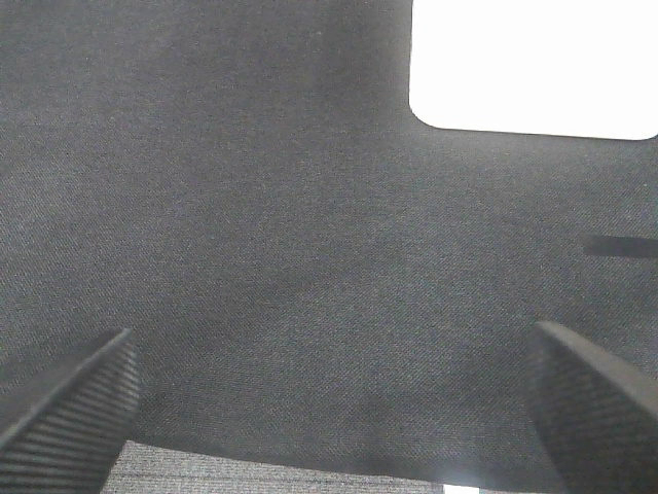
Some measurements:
How far are pixel [300, 364] and pixel [66, 118] from each other, in inches? Return JSON.
Answer: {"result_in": 13}
how about pixel [66, 118], is it farther than 40 inches from the camera
Return JSON.
Answer: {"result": false}
Can you tell me which is farther away, pixel [180, 200] or pixel [106, 59]? Return JSON.
Answer: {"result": "pixel [106, 59]"}
Could you estimate how far pixel [96, 73] is from the camera, in inches? Return JSON.
Answer: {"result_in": 20}
Taking pixel [300, 364] as the reference, how far behind it is pixel [527, 238] in depth, in inches? Return JSON.
Answer: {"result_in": 2}
What distance is pixel [333, 267] from the camera at, in inches? Return JSON.
Answer: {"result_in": 15}
What distance separates pixel [106, 59] from pixel [180, 200], in inches? Return JSON.
Answer: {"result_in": 8}
